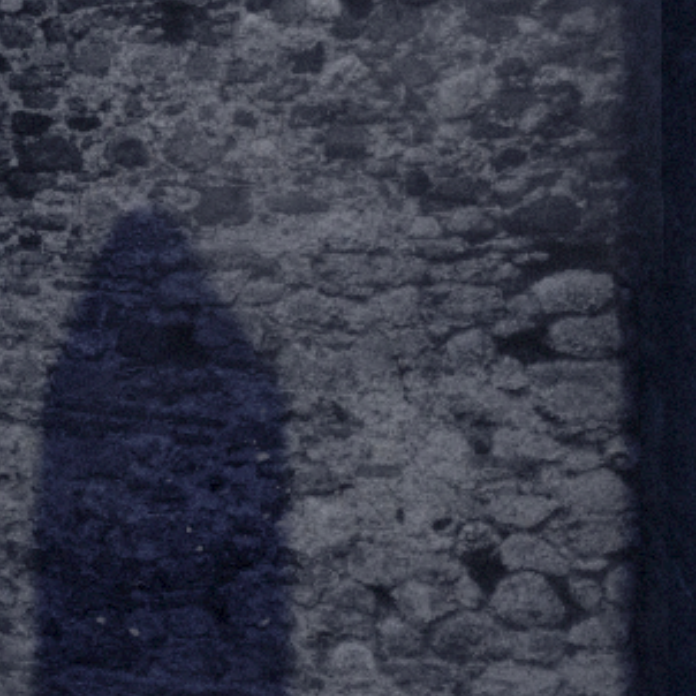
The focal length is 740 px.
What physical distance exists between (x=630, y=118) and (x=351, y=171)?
4.20 feet

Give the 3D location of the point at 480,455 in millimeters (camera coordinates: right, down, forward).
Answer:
(603, 474, 3549)

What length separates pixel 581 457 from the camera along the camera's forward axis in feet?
11.5

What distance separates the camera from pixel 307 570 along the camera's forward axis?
369 cm

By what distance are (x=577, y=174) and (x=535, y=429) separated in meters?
1.19

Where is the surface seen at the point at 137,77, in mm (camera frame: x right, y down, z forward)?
(-1064, -1370, 3518)

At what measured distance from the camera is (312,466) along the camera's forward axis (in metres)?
3.63

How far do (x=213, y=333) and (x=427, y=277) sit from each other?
1.08 meters

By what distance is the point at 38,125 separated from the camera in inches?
141

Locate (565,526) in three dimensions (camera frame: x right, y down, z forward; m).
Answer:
(0.98, 0.79, 3.55)

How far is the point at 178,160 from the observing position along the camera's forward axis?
11.6ft

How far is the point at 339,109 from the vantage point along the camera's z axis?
11.3 ft

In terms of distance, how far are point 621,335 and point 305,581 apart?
1881 mm

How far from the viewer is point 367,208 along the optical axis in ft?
11.4

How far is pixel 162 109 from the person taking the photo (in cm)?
352

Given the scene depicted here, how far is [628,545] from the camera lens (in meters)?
3.53

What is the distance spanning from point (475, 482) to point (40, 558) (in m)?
2.23

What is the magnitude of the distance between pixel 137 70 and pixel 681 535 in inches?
125
